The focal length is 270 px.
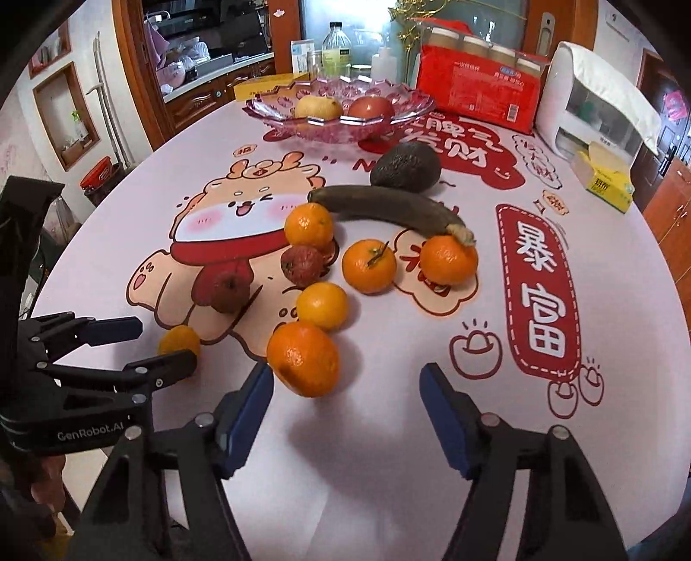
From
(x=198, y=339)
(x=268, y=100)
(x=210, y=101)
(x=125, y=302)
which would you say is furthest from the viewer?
(x=210, y=101)

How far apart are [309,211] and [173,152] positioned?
15.93 inches

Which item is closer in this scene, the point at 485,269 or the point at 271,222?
the point at 485,269

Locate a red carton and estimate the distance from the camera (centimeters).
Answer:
[477, 93], 36.8 centimeters

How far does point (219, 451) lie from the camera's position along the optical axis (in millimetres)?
61

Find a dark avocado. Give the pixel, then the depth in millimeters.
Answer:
(406, 167), 227 millimeters

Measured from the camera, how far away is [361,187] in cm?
22.1

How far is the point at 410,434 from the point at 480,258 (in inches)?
6.46

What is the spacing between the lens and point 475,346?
0.175 meters

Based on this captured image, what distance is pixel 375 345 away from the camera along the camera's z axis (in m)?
0.177

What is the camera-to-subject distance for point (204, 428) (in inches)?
2.60

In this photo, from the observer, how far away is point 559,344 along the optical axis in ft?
0.561

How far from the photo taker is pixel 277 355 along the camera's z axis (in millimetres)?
137

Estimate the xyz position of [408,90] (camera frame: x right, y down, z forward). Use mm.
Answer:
(103, -341, 329)

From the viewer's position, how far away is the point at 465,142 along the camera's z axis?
353 millimetres

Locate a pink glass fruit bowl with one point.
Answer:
[389,121]

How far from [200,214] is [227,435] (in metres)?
0.266

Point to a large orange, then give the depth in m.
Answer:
(303,359), 0.132 m

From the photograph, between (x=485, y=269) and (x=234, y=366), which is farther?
(x=485, y=269)

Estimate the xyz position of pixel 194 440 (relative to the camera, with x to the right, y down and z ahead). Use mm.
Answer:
(-45, 43, 61)

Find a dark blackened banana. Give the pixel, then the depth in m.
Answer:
(385,208), 0.215 m
